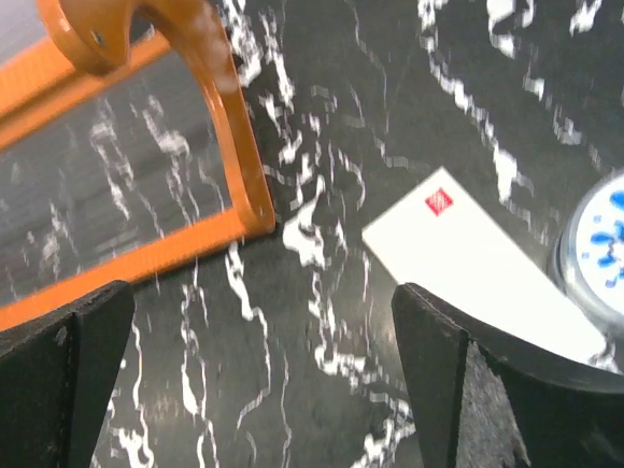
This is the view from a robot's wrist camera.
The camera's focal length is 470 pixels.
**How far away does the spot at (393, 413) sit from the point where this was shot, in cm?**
26.1 cm

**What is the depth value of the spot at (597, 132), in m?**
0.257 m

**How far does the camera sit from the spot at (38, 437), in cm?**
8.7 cm

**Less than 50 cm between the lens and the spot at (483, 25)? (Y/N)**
Y

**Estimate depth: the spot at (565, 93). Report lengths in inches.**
10.5 in

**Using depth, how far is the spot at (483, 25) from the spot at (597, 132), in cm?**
9.5 cm

